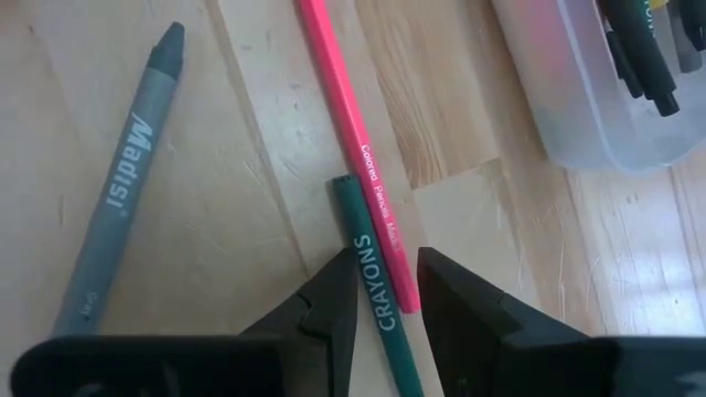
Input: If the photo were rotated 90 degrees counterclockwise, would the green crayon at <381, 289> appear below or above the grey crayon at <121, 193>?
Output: above
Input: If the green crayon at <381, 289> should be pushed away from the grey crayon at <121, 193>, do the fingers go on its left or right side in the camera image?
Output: left
